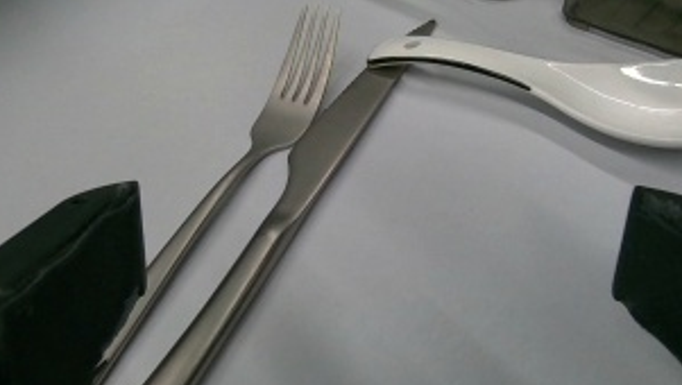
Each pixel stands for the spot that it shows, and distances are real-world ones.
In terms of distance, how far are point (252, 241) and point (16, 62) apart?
201 mm

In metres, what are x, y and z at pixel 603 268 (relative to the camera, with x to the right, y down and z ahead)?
(0.073, 0.021, 0.140)

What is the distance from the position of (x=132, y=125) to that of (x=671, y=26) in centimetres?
21.5

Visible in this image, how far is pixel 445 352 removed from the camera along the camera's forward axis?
134 mm

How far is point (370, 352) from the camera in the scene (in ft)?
0.449

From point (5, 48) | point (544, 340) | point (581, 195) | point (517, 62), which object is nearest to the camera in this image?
point (544, 340)

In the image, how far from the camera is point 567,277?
14.0cm

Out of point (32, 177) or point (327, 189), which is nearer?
point (327, 189)

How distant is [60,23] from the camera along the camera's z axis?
0.280 m

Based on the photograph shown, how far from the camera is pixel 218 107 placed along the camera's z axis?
20.9 cm

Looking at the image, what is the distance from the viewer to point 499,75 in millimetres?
175

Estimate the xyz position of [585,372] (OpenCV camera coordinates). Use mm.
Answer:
(60, 44, 125)

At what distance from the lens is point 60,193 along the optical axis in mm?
193

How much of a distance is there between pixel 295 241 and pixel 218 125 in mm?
69

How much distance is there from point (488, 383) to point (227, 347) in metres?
0.072

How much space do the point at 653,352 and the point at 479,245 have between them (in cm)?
4.9

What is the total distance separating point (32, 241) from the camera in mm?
62

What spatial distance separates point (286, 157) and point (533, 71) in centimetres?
9.4

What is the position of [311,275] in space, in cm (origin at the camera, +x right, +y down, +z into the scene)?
(-0.9, 2.5, 15.4)

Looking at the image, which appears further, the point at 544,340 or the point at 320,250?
the point at 320,250

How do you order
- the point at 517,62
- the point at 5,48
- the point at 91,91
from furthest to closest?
1. the point at 5,48
2. the point at 91,91
3. the point at 517,62

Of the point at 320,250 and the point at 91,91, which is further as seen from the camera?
the point at 91,91

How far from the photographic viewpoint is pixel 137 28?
262 mm
